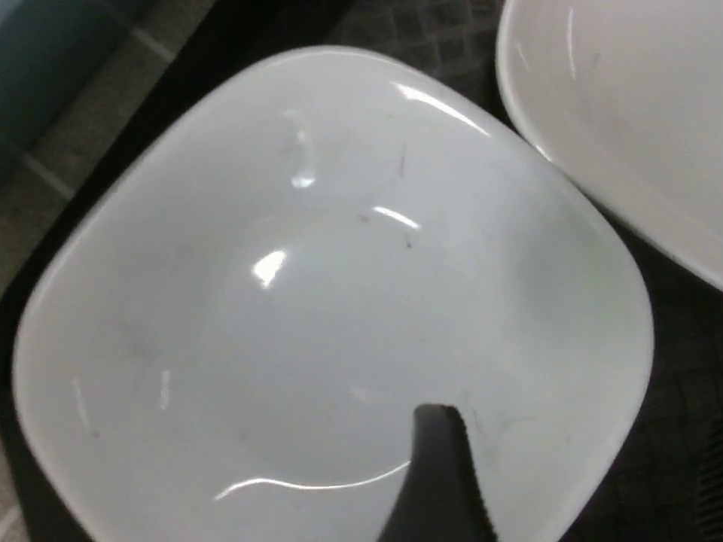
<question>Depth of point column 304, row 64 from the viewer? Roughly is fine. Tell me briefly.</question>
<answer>The estimated depth of point column 304, row 64 from the camera is 6 inches.</answer>
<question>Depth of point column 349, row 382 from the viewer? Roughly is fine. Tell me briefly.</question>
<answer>The estimated depth of point column 349, row 382 from the camera is 7 inches.</answer>
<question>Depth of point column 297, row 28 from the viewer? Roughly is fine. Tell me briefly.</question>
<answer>The estimated depth of point column 297, row 28 from the camera is 7 inches.</answer>
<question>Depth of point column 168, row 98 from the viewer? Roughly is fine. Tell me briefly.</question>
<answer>The estimated depth of point column 168, row 98 from the camera is 7 inches.</answer>
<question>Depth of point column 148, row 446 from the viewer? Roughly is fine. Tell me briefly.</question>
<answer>The estimated depth of point column 148, row 446 from the camera is 6 inches.</answer>
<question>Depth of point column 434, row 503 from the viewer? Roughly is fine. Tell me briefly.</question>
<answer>The estimated depth of point column 434, row 503 from the camera is 3 inches.</answer>
